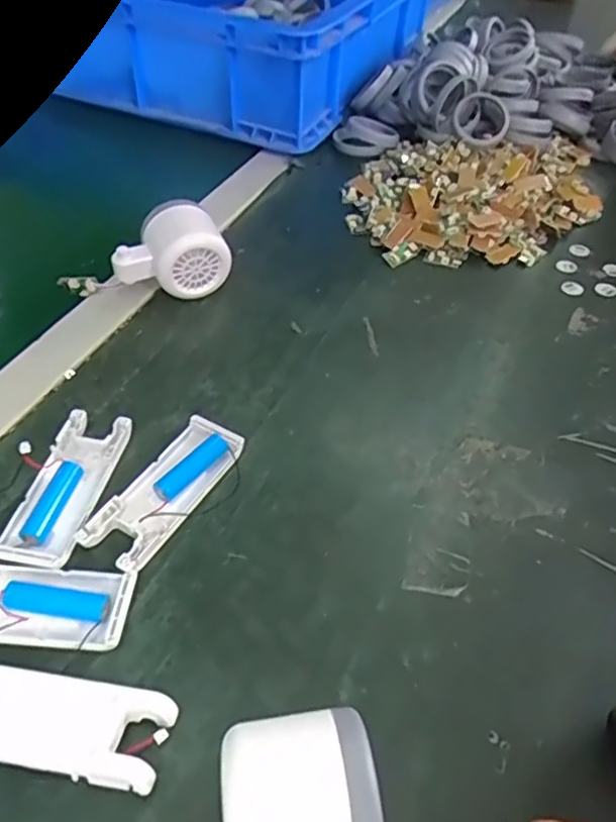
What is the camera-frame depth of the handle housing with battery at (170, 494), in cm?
36.8
